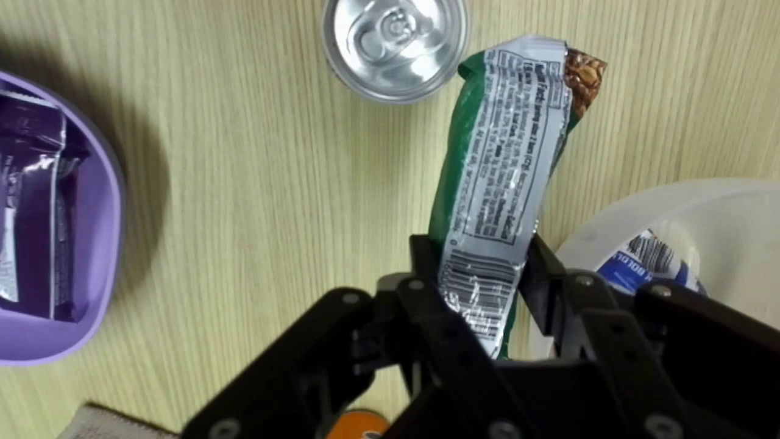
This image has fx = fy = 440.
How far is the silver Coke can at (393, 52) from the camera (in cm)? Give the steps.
True size ≈ 5.1 cm
Edge pixels: (325, 52), (463, 52)
Size in pixels = 463 - 325 = 138 px
Depth = focal length · true size / size in pixels = 440 · 5.1 / 138 = 16.3 cm
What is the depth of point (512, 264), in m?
0.151
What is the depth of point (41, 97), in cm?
23.2
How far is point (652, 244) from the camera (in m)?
0.287
